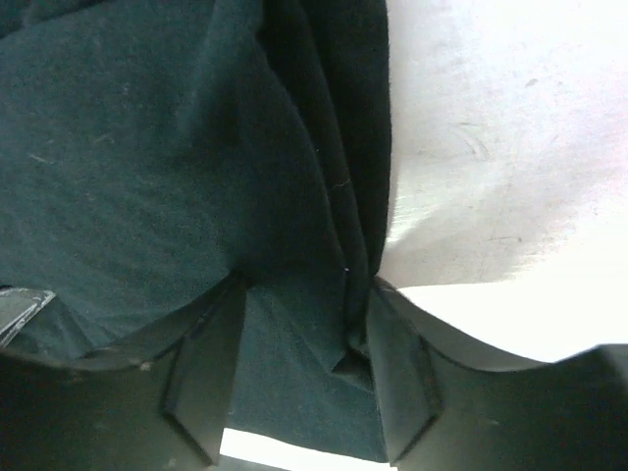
1. what is distance of the point at (297, 251) to the camera
Answer in centimetres. Tell me briefly.
Roughly 12.6 centimetres from the viewpoint.
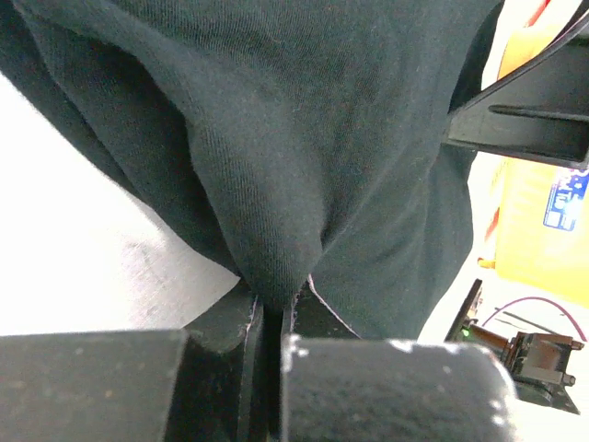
2. what is distance of the point at (268, 192) to the camera
Answer in centimetres. Tell me briefly.
Roughly 9.7 centimetres from the viewpoint.
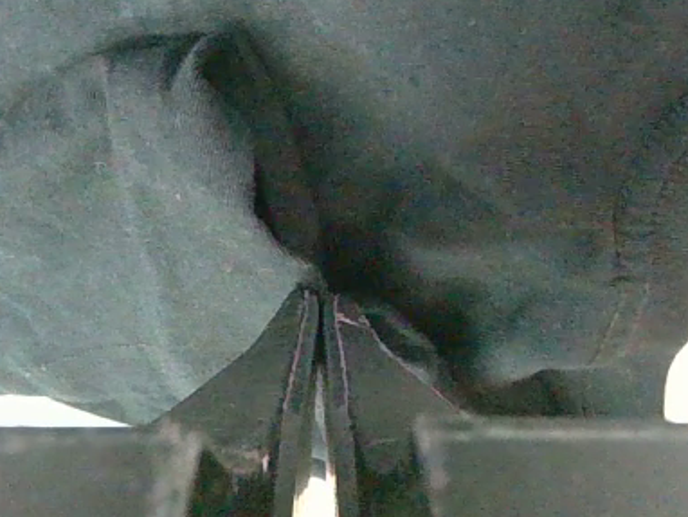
3. what is distance of the point at (586, 150) to the camera
Answer in centimetres. Tell me briefly.
Roughly 12.8 centimetres from the viewpoint.
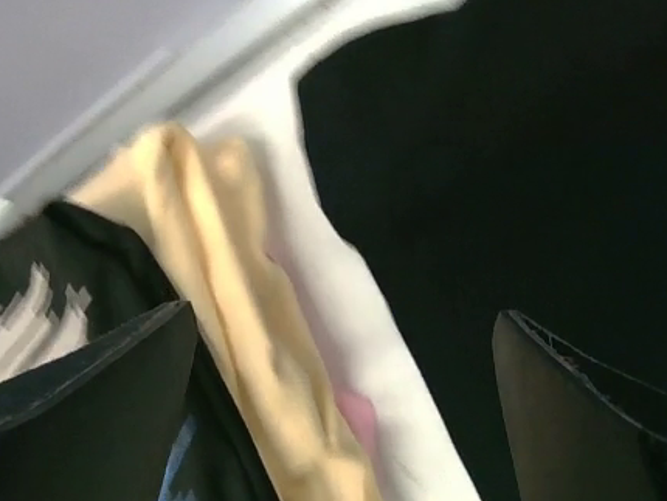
4. what is distance of the point at (208, 300) to the camera
Answer in centimetres. Tell me briefly.
Roughly 23.7 centimetres from the viewpoint.
